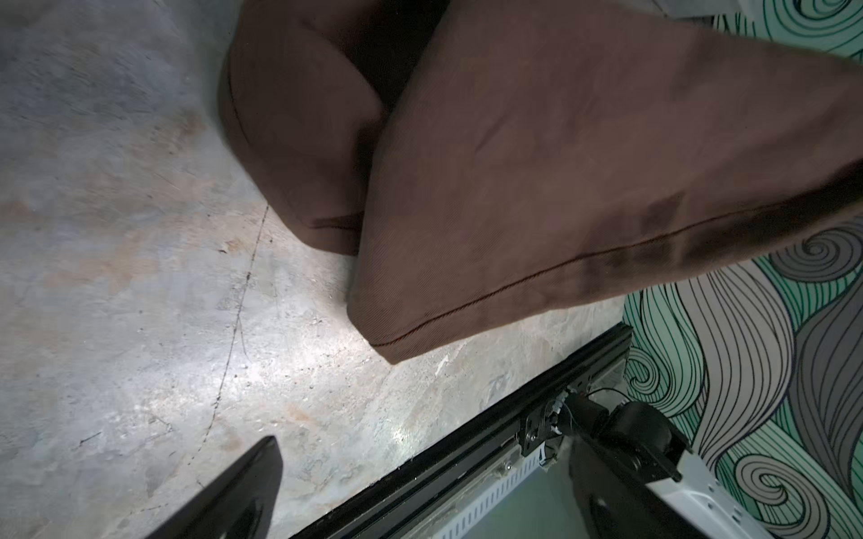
Would you need to slide right to line up with the brown cloth at (x=607, y=150)? Reply YES or NO.
Answer: YES.
Looking down the gripper's axis, how far ahead of the tips is the brown cloth at (x=607, y=150), in cm?
Answer: 9.2 cm.
